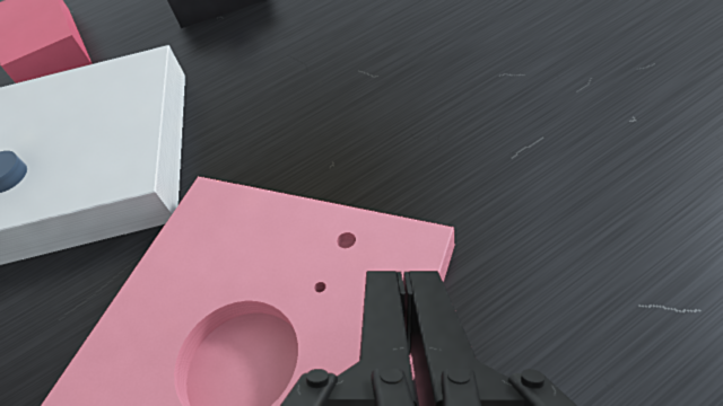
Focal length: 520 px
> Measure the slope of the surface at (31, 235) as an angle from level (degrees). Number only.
90
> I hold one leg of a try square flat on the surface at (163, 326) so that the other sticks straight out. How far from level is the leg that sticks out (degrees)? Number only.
90
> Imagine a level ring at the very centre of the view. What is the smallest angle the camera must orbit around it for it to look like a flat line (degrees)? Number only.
51
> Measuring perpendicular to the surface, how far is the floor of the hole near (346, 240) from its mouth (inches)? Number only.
0.2
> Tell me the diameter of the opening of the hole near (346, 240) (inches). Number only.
0.3
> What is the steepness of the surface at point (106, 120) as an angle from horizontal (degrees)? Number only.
0
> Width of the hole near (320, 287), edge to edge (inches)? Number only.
0.2
